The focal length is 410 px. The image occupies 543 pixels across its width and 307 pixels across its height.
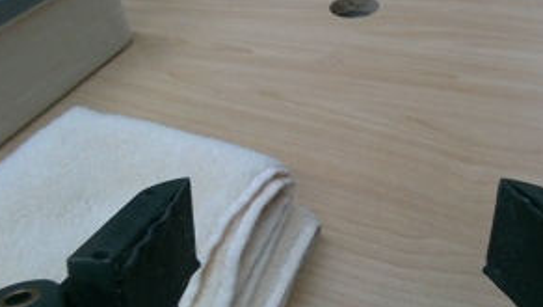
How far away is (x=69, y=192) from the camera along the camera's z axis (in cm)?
19.9

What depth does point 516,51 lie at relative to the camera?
31.1 centimetres

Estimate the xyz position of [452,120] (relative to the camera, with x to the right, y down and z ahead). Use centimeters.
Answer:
(12.3, -2.3, 26.6)

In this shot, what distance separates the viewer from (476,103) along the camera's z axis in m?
0.275

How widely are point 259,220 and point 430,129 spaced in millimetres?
145

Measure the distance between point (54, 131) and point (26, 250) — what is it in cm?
7.3

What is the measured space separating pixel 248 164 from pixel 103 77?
0.796ft

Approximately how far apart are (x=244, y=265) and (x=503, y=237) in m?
0.114

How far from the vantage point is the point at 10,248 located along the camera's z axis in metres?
0.176

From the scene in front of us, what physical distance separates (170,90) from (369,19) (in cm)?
19.4

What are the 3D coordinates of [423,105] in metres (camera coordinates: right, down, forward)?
(0.108, -0.034, 0.281)

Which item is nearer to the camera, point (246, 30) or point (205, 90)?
point (205, 90)

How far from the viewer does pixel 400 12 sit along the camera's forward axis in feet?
1.260

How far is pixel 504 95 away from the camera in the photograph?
0.275 meters

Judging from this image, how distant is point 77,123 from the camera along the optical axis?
0.228 metres

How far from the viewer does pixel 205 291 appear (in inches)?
6.48

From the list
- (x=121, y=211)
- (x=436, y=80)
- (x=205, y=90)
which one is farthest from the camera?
(x=205, y=90)

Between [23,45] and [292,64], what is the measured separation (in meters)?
0.202

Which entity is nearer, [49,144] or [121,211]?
[121,211]

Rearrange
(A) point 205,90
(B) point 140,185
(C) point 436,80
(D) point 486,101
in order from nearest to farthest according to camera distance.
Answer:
1. (B) point 140,185
2. (D) point 486,101
3. (C) point 436,80
4. (A) point 205,90

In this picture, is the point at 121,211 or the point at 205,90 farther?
the point at 205,90

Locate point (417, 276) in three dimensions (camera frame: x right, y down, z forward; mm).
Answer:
(72, 61, 191)

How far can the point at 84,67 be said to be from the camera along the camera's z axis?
369 mm
